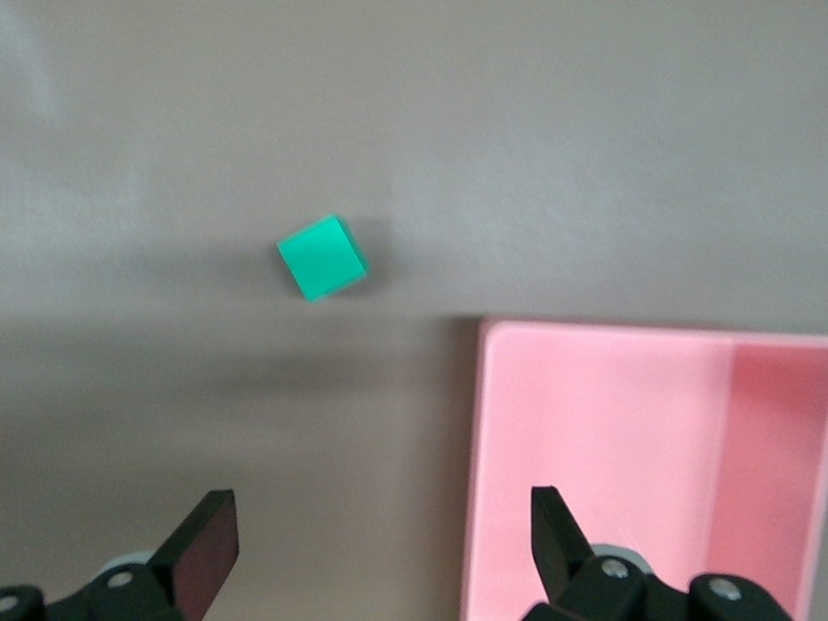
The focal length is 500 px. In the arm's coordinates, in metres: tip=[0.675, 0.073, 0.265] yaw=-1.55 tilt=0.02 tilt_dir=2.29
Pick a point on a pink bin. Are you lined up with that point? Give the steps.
Pink bin: at (646, 453)
Where the gripper would land: (405, 345)
Gap right in the picture ≈ 0.209 m
Gap up in the picture ≈ -0.099 m
Picture right, in the arm's axes = (cos(yaw), sin(yaw)) = (cos(-1.55), sin(-1.55)) = (0.021, -1.000)
Picture up, in the arm's axes = (-sin(yaw), cos(yaw)) = (1.000, 0.021)
Move = gap right * picture right + gap up * picture up = 0.209 * (0.021, -1.000) + (-0.099) * (1.000, 0.021) = (-0.095, -0.211) m
Goal = tip + move = (0.675, 0.073) + (-0.095, -0.211) = (0.580, -0.138) m
Distance to move = sqrt((-0.095)^2 + (-0.211)^2) = 0.231 m
Lined up (within 0.02 m)? 0.231 >= 0.02, so no
